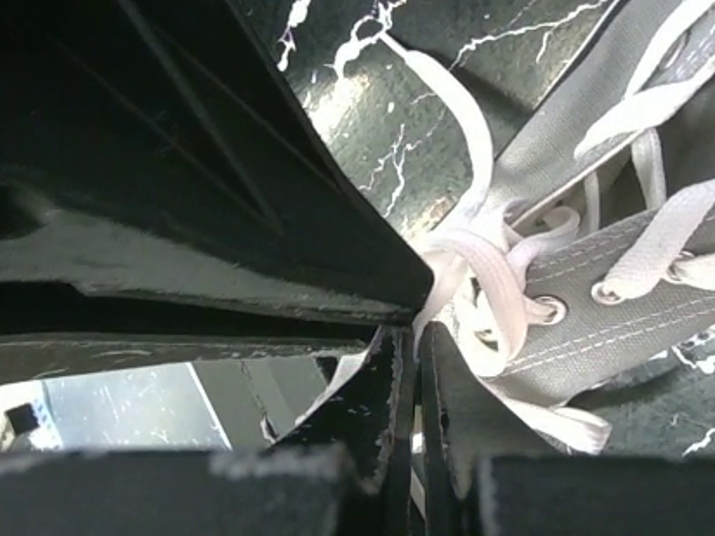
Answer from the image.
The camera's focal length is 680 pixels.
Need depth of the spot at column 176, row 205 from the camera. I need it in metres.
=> 0.095 metres
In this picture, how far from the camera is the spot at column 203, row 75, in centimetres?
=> 11.5 centimetres
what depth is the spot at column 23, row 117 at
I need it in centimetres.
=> 8.8 centimetres
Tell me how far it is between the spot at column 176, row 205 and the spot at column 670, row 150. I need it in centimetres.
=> 10.9 centimetres
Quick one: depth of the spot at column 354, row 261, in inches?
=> 4.6 inches
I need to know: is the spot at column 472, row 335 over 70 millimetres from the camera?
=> yes
